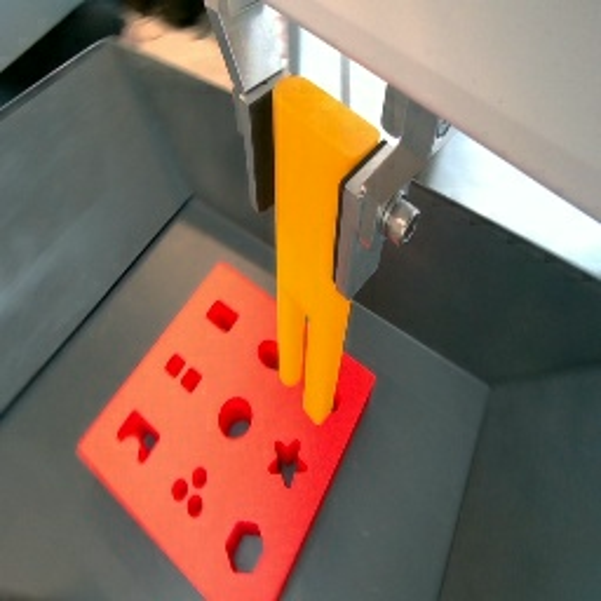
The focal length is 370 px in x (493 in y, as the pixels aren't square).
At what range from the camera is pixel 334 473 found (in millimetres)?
381

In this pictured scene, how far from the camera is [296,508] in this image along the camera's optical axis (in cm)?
34.9

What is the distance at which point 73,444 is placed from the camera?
0.42 meters

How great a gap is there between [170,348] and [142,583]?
18.2 cm

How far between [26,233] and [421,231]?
0.49m

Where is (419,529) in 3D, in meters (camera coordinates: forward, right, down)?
(0.387, 0.134, 0.183)

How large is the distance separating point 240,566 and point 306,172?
0.34m

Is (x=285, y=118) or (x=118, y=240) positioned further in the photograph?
(x=118, y=240)

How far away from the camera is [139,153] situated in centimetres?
55.9

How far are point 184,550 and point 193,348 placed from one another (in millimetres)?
161

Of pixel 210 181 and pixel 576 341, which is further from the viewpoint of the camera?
pixel 210 181

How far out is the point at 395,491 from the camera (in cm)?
40.4

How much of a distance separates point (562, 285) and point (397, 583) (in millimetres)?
278

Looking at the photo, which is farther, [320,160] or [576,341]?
[576,341]

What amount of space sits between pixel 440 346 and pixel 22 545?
0.50 meters

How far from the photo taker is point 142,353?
47.8cm

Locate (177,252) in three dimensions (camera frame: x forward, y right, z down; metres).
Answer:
(0.554, -0.176, -0.055)

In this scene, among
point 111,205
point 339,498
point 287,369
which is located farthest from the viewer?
point 111,205

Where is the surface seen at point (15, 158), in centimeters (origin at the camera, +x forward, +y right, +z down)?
(46.9, -36.0, -13.8)

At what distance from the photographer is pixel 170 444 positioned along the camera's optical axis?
0.38m

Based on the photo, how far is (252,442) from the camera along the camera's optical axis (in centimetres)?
37.7

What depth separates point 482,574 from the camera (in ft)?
1.11

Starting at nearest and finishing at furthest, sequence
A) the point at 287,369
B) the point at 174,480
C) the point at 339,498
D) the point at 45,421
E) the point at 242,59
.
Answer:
the point at 242,59
the point at 287,369
the point at 174,480
the point at 339,498
the point at 45,421
